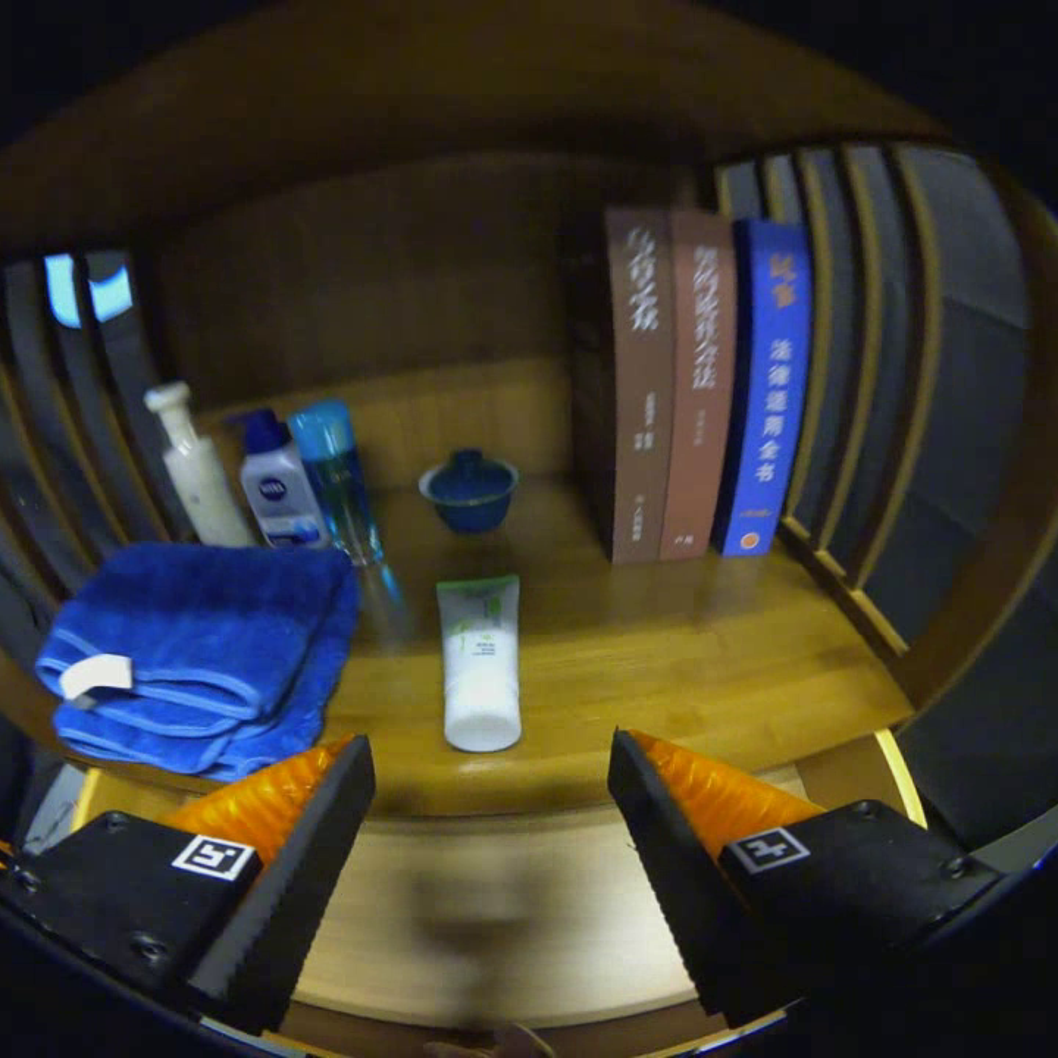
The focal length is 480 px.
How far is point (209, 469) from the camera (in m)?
0.318
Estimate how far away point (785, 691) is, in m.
0.219
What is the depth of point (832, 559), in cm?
28.0
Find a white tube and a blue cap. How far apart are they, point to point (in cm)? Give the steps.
White tube: pixel (478, 604), depth ~ 28.8 cm
Blue cap: pixel (322, 420), depth ~ 28.8 cm
Gap in the image plane ~ 16.8 cm
Depth gap = 28.8 - 28.8 = 0.0 cm
Distance = sqrt(gap in the image plane**2 + depth gap**2) = sqrt(16.8**2 + 0.0**2) = 16.8 cm
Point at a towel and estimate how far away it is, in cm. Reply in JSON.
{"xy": [229, 619], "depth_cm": 23.0}
